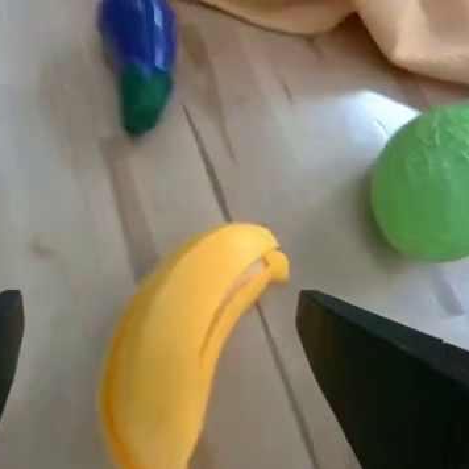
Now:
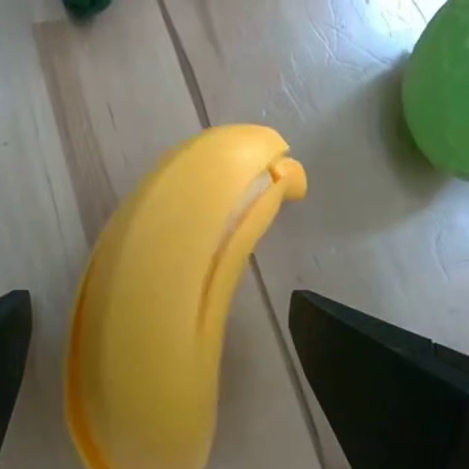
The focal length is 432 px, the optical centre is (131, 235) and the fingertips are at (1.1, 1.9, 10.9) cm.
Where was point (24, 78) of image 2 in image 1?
[94, 176]
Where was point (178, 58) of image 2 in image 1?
[205, 166]
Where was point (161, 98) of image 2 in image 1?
[192, 193]
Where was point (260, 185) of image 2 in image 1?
[254, 268]
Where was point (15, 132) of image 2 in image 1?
[87, 215]
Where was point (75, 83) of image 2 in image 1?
[130, 182]
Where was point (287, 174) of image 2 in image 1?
[275, 262]
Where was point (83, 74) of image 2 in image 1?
[135, 175]
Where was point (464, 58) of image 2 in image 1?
[405, 175]
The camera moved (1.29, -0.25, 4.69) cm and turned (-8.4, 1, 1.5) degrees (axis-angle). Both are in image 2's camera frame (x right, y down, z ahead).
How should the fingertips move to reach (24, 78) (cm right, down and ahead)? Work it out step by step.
In image 1: (94, 176)
Lens distortion: small
Corrected for the turn = (94, 176) rotated by (8.4, -1, -1.5) degrees = (83, 111)
Disparity in x = 83 − 24 = 59 px
Pixels from centre = 83 − 131 = -48 px
Depth = (focal length × move right − pixels from centre × move ahead) ÷ disparity = (432 × 1.29 − (-48) × 4.69) ÷ 59 = (557.28 − (-225.12)) ÷ 59 = 782.4 ÷ 59 = 13.3 cm
Right of the camera = (x − centre x) × depth ÷ focal length = (24 − 131) × 13.3 ÷ 432 = -3.3 cm
Down from the camera = (y − centre y) × depth ÷ focal length = (78 − 235) × 13.3 ÷ 432 = -4.8 cm
Offset = (right, down, depth) − fingertips = (-3.3, -4.8, 13.3) − (1.1, 1.9, 10.9) = (-4.4, -6.7, 2.4) cm
Is that point where the fingertips would close? no
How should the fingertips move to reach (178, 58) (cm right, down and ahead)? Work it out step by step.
In image 1: (205, 166)
Lens distortion: small
Corrected for the turn = (205, 166) rotated by (8.4, -1, -1.5) degrees = (197, 97)
Disparity in y = 97 − 58 = 39 px
Pixels from centre = 97 − 235 = -138 px
Depth = (focal length × move down − pixels from centre × move ahead) ÷ disparity = (432 × (-0.25) − (-138) × 4.69) ÷ 39 = (-108 − (-647.22)) ÷ 39 = 539.22 ÷ 39 = 13.8 cm
Right of the camera = (x − centre x) × depth ÷ focal length = (178 − 131) × 13.8 ÷ 432 = 1.5 cm
Down from the camera = (y − centre y) × depth ÷ focal length = (58 − 235) × 13.8 ÷ 432 = -5.7 cm
Offset = (right, down, depth) − fingertips = (1.5, -5.7, 13.8) − (1.1, 1.9, 10.9) = (0.4, -7.6, 2.9) cm
Is that point where the fingertips would close? no
